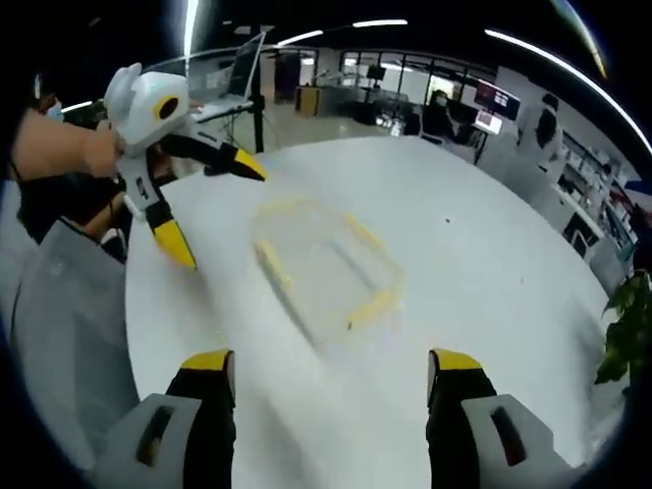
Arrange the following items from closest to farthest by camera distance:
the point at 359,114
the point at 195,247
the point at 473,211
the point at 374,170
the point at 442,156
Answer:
1. the point at 195,247
2. the point at 473,211
3. the point at 374,170
4. the point at 442,156
5. the point at 359,114

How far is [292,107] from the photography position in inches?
184.76

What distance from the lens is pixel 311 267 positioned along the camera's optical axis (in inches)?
11.49

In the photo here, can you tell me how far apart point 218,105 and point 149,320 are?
675mm

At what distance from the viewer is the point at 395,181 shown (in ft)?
1.654

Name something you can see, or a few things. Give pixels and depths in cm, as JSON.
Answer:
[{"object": "container", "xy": [324, 266], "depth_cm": 29.5}, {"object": "stand", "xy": [258, 117], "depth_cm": 69.9}]

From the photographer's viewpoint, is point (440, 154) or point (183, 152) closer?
point (183, 152)

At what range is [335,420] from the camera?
159mm

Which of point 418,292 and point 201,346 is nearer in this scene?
point 201,346

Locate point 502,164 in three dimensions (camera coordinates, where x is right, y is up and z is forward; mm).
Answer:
(2227, 1083, 1918)

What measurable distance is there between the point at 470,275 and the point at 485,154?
2852mm

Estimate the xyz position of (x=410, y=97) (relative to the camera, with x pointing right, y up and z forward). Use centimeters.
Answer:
(196.4, 365.1, 396.0)

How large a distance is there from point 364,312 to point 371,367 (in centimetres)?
6.9

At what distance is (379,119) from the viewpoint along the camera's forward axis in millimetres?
4151

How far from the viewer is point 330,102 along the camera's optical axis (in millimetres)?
4095

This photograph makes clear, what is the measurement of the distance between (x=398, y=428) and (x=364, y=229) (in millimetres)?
296

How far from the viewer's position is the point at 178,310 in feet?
0.725

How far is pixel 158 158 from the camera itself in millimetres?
174
